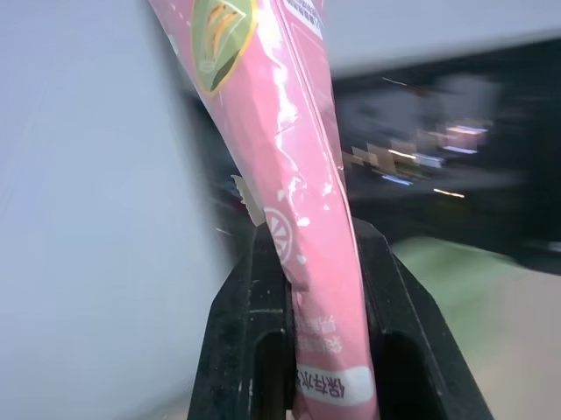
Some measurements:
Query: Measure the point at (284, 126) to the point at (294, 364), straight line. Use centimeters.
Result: Close to 4.2 centimeters.
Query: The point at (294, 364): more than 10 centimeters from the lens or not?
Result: no
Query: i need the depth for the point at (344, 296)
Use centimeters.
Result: That's 5.7 centimeters.
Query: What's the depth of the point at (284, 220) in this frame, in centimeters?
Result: 5.9 centimeters, roughly.
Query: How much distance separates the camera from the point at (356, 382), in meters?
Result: I'd estimate 0.058 meters.
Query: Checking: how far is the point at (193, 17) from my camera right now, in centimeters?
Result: Close to 6.4 centimeters.
